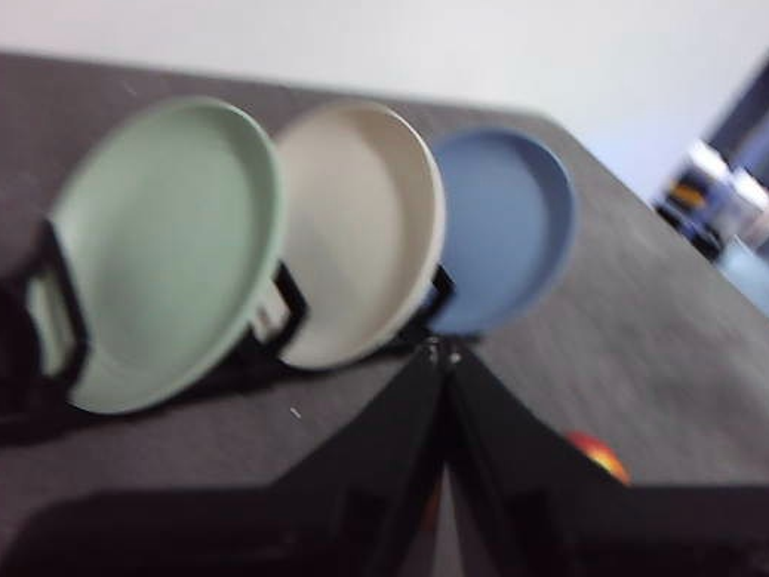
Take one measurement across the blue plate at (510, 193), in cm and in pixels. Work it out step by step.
Actual span ≈ 17.7 cm
Edge pixels: (502, 322), (506, 129)
Span in the image = √((506 - 502)² + (322 - 129)²) = 193 px
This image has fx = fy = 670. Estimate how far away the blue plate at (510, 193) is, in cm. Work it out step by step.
Depth = focal length · actual span / span in the image = 670 · 17.7 / 193 = 61.4 cm
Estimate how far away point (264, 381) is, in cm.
48.7
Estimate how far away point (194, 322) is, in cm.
39.5
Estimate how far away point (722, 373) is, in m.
0.79
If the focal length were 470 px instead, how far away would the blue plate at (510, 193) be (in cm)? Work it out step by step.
Depth = focal length · actual span / span in the image = 470 · 17.7 / 193 = 43.1 cm
